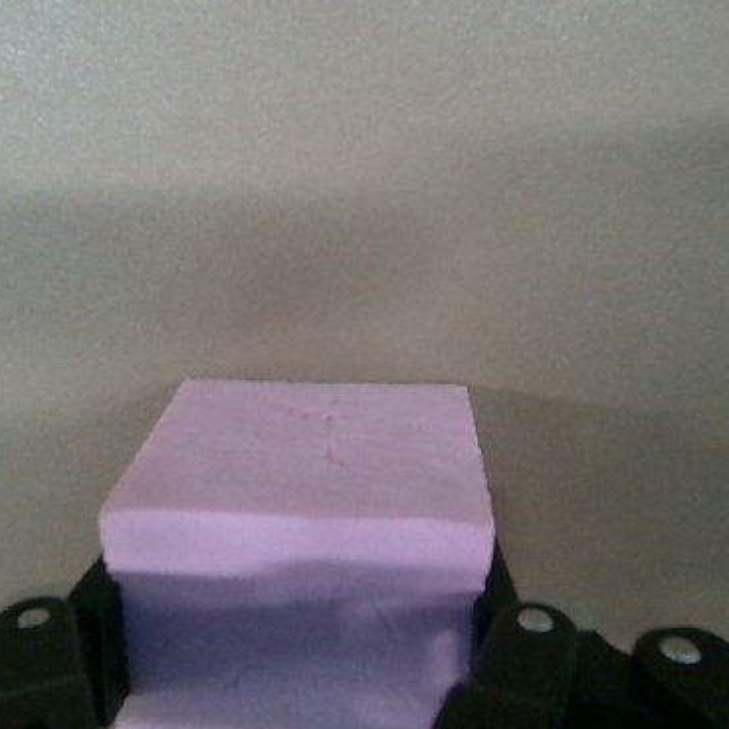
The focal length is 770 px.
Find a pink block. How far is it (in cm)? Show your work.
Position in the image: (298, 529)
Opposite edges: (107, 563), (488, 563)
Apparent span = 488 - 107 = 381 px
Actual span: about 6.0 cm
Depth = focal length * actual span / apparent span = 770 * 6.0 / 381 = 12.1 cm
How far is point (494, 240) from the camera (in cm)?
16.4
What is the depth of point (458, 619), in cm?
12.1
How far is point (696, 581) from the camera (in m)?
0.182
